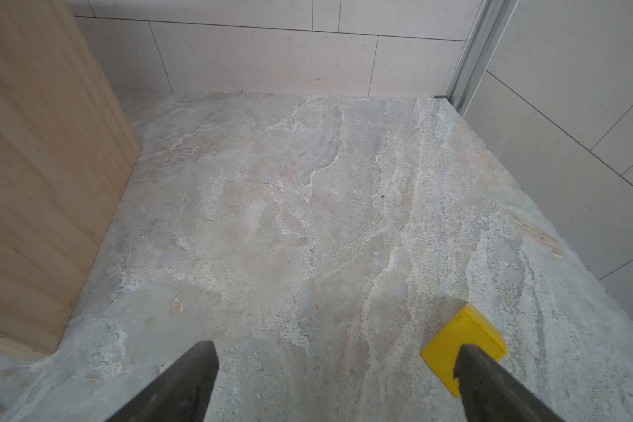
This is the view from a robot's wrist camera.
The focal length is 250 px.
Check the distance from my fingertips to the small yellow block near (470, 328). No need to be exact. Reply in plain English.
Right now, the small yellow block near (470, 328) is 4 inches from the gripper tips.
